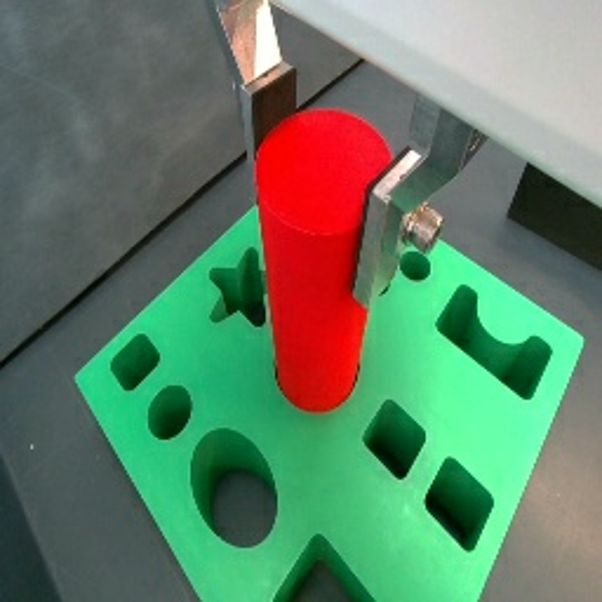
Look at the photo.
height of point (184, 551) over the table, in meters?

0.049 meters

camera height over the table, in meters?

0.247 meters

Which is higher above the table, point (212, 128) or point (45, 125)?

point (45, 125)

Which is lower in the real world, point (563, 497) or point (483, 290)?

point (563, 497)

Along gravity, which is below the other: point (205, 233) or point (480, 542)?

point (205, 233)

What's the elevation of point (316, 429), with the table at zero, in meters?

0.049 meters

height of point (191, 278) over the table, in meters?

0.051 meters

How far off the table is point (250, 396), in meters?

0.049 meters

